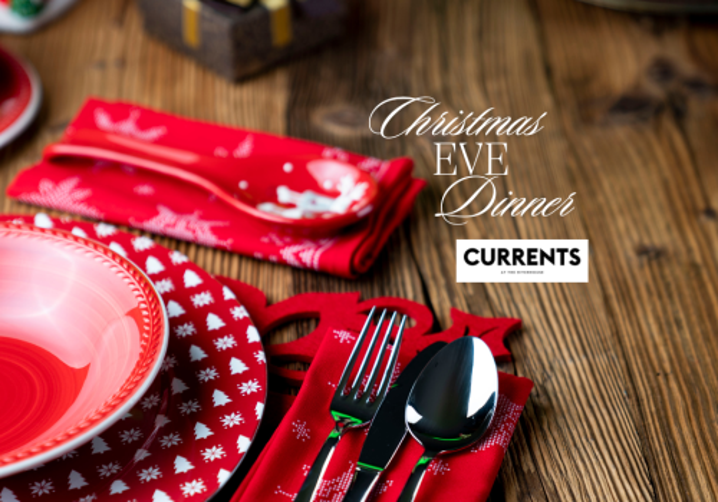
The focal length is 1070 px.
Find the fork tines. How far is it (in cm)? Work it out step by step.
Location: (369, 357)
Edge pixels: (356, 399), (394, 313)
Size in pixels = sqrt((394 - 356)^2 + (399 - 313)^2) = 94 px
Physical size: about 4.1 cm
Depth = focal length * physical size / size in pixels = 1070 * 4.1 / 94 = 46.7 cm
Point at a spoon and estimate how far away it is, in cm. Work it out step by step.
Location: (244, 181)
Edge pixels: (49, 147), (371, 207)
Size in pixels = sqrt((371 - 49)^2 + (207 - 147)^2) = 328 px
Physical size: about 17.9 cm
Depth = focal length * physical size / size in pixels = 1070 * 17.9 / 328 = 58.4 cm
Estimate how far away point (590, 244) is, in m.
0.586
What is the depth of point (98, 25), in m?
0.753
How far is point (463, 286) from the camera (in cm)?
56.0
